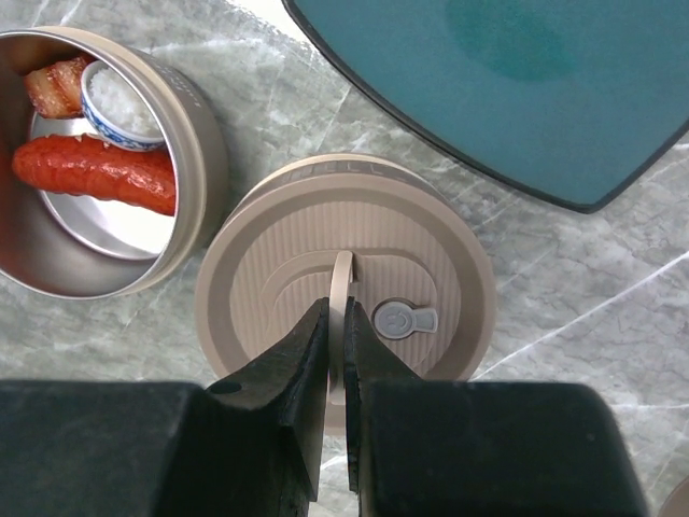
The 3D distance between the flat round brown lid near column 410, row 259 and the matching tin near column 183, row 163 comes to 98 mm.
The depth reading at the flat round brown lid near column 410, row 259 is 158 mm.
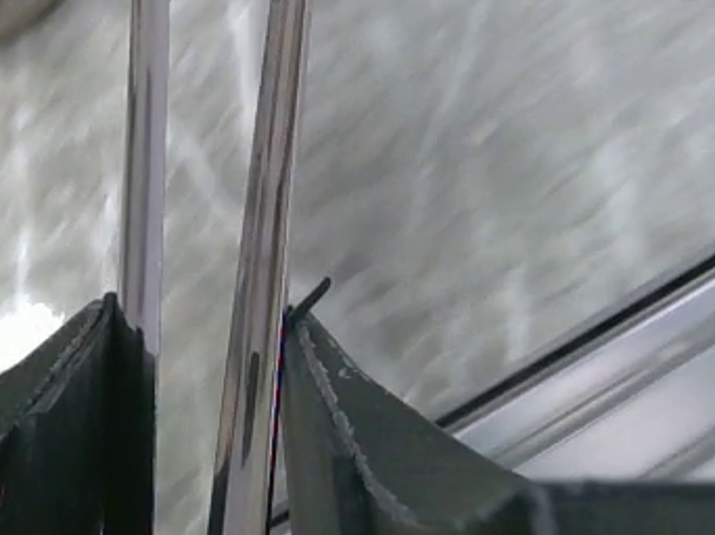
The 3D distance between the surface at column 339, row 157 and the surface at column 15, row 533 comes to 223 mm.
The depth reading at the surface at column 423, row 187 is 292 mm.
